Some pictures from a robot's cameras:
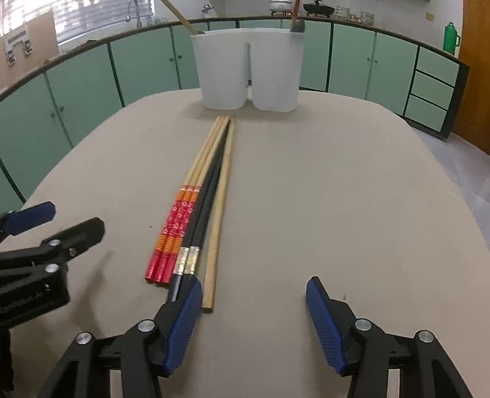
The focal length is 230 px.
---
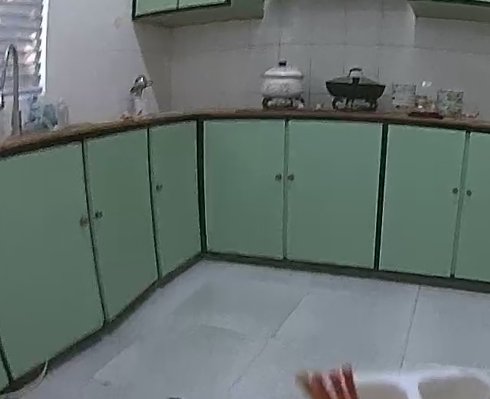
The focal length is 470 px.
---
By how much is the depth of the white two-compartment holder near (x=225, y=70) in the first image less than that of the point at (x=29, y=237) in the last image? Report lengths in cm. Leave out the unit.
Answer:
114.6
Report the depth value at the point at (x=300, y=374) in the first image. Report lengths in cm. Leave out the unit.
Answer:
8.4
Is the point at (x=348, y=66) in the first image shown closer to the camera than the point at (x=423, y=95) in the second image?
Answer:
Yes.
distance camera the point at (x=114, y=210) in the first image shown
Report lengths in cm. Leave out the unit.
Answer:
18.0
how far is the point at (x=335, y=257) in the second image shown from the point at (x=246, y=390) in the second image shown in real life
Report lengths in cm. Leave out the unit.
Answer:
104.3
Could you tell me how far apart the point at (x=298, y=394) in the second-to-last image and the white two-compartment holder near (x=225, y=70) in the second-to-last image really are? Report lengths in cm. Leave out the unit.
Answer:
33.9
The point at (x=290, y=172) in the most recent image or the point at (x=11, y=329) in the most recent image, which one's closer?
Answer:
point at (x=11, y=329) in the most recent image
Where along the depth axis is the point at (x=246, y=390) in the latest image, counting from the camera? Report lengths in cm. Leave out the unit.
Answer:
134.8
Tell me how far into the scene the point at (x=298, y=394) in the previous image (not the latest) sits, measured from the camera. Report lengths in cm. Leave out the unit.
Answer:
7.6
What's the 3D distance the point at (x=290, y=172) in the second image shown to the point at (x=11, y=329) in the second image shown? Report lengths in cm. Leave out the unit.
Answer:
143.3
